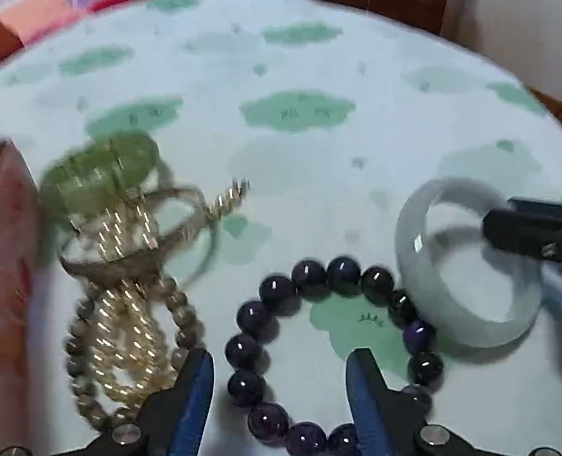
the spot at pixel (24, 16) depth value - 66.6 centimetres
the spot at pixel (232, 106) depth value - 24.6 centimetres
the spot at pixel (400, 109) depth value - 24.5 centimetres
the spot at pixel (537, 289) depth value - 14.3 centimetres
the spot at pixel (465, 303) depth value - 15.2 centimetres
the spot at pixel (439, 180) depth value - 15.5 centimetres
